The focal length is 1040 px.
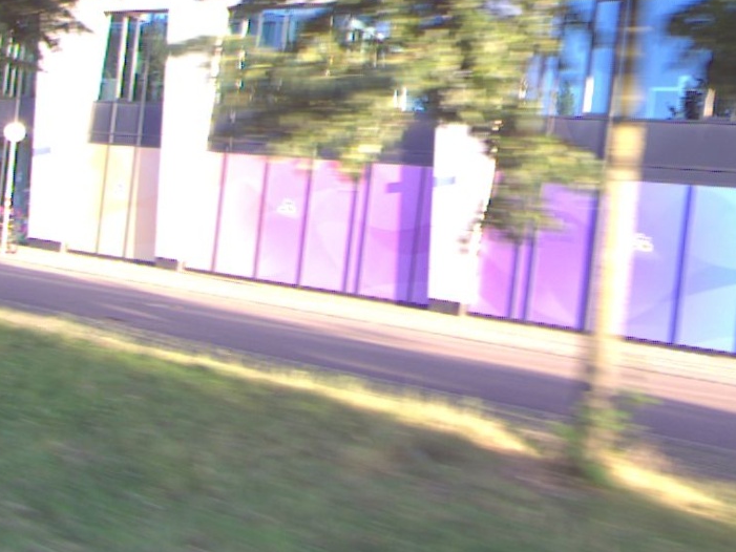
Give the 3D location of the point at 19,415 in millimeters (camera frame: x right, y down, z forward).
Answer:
(-2322, 916, 7565)

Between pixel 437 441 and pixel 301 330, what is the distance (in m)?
10.5

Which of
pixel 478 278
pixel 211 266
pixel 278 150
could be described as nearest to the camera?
pixel 278 150

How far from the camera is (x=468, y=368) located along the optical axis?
1433 centimetres

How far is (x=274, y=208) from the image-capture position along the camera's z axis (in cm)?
2721

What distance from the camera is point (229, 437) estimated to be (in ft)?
23.5

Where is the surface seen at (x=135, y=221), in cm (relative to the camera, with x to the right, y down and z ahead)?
(-634, -146, 3075)

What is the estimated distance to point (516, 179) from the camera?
18.3 feet

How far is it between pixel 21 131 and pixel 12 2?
75.4 ft

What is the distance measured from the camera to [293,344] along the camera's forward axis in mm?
15248

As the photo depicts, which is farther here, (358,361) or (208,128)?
(358,361)

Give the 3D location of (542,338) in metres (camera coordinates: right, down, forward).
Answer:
(3.37, 1.17, 19.76)

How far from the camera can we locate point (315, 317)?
2031 cm

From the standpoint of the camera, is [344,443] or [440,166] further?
[440,166]

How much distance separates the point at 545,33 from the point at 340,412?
3.30 meters

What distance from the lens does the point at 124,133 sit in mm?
31265

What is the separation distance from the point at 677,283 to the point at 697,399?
23.2 feet

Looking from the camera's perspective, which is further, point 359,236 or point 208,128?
point 359,236

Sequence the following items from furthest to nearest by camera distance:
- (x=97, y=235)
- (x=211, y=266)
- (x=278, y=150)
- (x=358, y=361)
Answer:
1. (x=97, y=235)
2. (x=211, y=266)
3. (x=358, y=361)
4. (x=278, y=150)

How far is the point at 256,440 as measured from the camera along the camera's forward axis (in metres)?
7.17

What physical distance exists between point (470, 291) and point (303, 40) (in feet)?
52.6

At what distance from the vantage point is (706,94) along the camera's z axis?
616 cm

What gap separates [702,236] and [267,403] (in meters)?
13.3
